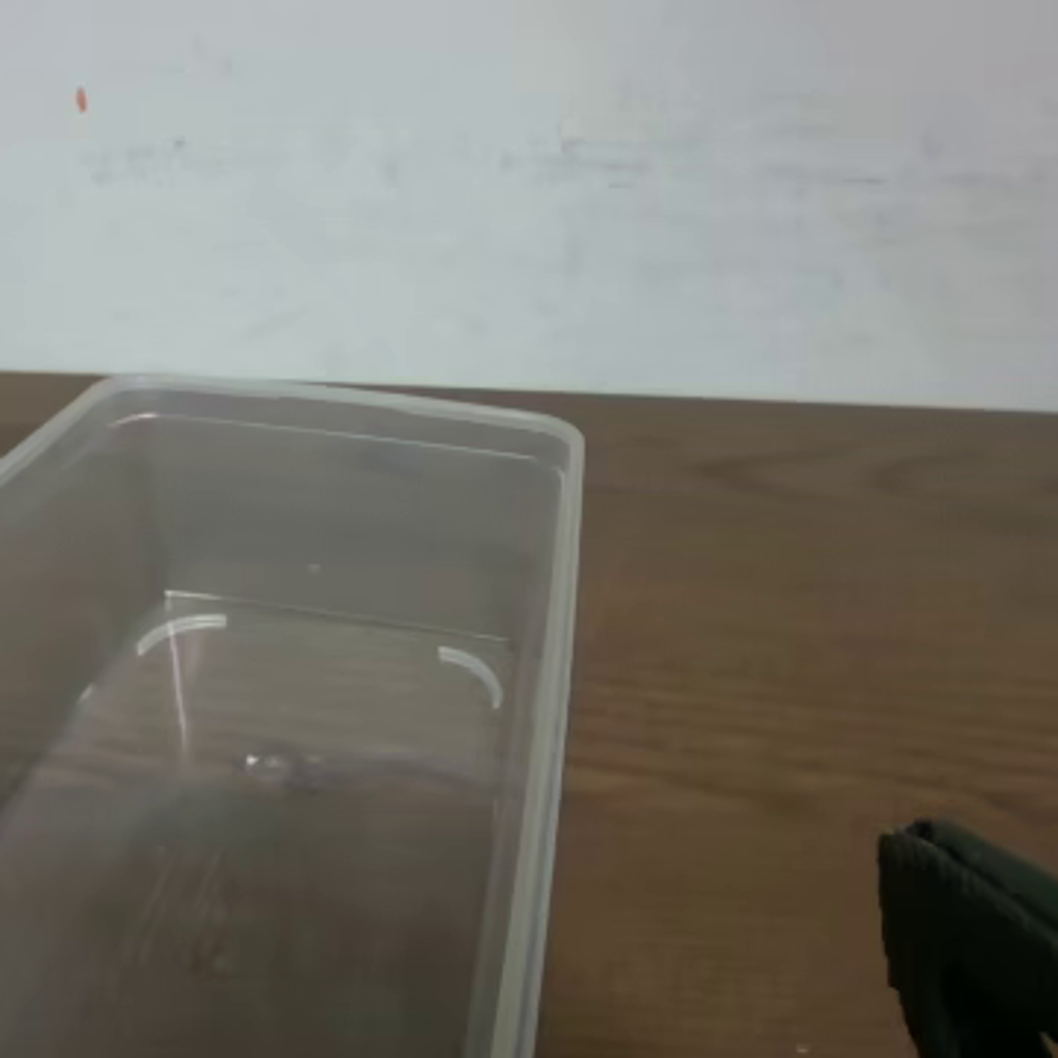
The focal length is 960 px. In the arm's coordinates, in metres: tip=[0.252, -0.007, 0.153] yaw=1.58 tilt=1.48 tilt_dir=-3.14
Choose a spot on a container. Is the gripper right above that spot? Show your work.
Container: at (174, 695)
Going straight down, the gripper lands: below the picture
Offset right in the picture ≈ -0.088 m
Offset up in the picture ≈ 0.215 m
Picture right, in the arm's axes = (cos(yaw), sin(yaw)) = (cos(1.58), sin(1.58)) = (-0.009, 1.000)
Picture up, in the arm's axes = (-sin(yaw), cos(yaw)) = (-1.000, -0.009)
Move = offset right × picture right + offset up × picture up = -0.088 × (-0.009, 1.000) + 0.215 × (-1.000, -0.009) = (-0.214, -0.090) m
New position = tip + move = (0.252, -0.007) + (-0.214, -0.090) = (0.038, -0.097) m
Distance to move = √((-0.214)² + (-0.090)²) = 0.232 m
Lined up (within 0.02 m)? 0.232 ≥ 0.02, so no
